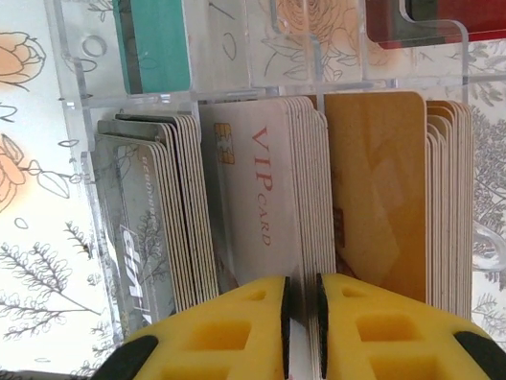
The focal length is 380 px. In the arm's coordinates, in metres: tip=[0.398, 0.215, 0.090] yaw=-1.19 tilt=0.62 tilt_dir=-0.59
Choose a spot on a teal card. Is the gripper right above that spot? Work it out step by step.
Teal card: pixel (148, 6)
Going straight down, the gripper lands at: (303, 292)
Error right in the image ≈ -0.021 m
Error up in the image ≈ 0.084 m
Image right, in the arm's axes = (cos(yaw), sin(yaw)) = (cos(-1.19), sin(-1.19)) = (0.372, -0.928)
Image up, in the arm's axes = (-sin(yaw), cos(yaw)) = (0.928, 0.372)
Move = error right · image right + error up · image up = -0.021 · (0.372, -0.928) + 0.084 · (0.928, 0.372) = (0.070, 0.051) m
Goal = tip + move = (0.398, 0.215) + (0.070, 0.051) = (0.468, 0.266) m
Length of the move = √(0.070² + 0.051²) = 0.087 m
Lined up (within 0.02 m)? 0.087 ≥ 0.02, so no
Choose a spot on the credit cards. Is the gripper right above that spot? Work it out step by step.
Credit cards: pixel (263, 198)
Going straight down, the gripper lands at: (303, 292)
Error right in the image ≈ -0.008 m
Error up in the image ≈ 0.024 m
Image right, in the arm's axes = (cos(yaw), sin(yaw)) = (cos(-1.19), sin(-1.19)) = (0.372, -0.928)
Image up, in the arm's axes = (-sin(yaw), cos(yaw)) = (0.928, 0.372)
Move = error right · image right + error up · image up = -0.008 · (0.372, -0.928) + 0.024 · (0.928, 0.372) = (0.019, 0.016) m
Goal = tip + move = (0.398, 0.215) + (0.019, 0.016) = (0.417, 0.231) m
Length of the move = √(0.019² + 0.016²) = 0.025 m
Lined up (within 0.02 m)? 0.025 ≥ 0.02, so no
